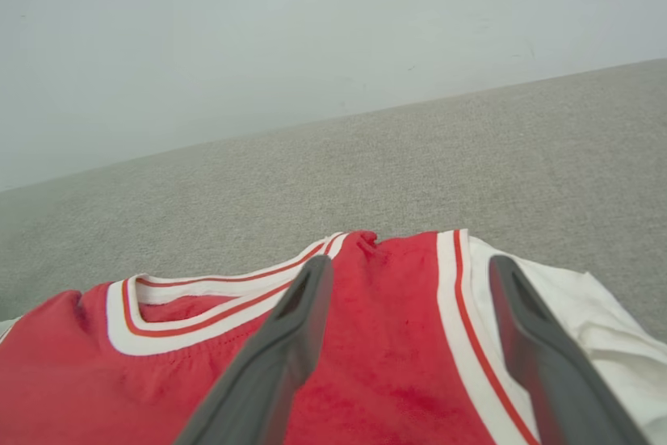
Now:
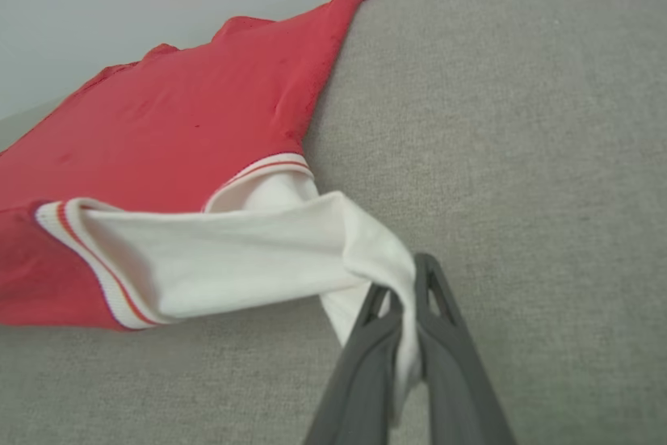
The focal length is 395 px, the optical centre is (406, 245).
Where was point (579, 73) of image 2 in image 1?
[542, 170]
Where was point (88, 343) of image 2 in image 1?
hidden
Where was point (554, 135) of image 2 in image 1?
[526, 213]
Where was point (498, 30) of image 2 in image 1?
[477, 138]
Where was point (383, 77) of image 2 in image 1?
[386, 169]
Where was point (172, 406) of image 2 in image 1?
hidden
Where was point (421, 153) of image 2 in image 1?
[420, 225]
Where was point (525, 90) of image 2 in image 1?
[501, 180]
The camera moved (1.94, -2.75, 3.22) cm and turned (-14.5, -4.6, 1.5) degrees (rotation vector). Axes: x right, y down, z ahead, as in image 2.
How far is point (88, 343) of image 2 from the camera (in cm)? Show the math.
In image 1: hidden, so can't triangulate
Depth ≈ 19.7 cm
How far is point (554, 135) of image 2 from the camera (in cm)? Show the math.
In image 1: (526, 213)
Lens distortion: small
With the camera's turn undone = (526, 213) rotated by (14.5, 4.6, -1.5) degrees = (567, 101)
Disparity in y = 101 − 135 = -34 px
Pixels from centre = 101 − 245 = -144 px
Depth = (focal length × move down − pixels from centre × move ahead) ÷ disparity = (395 × (-2.75) − (-144) × 3.22) ÷ (-34) = (-1086.25 − (-463.68)) ÷ (-34) = -622.57 ÷ (-34) = 18.3 cm
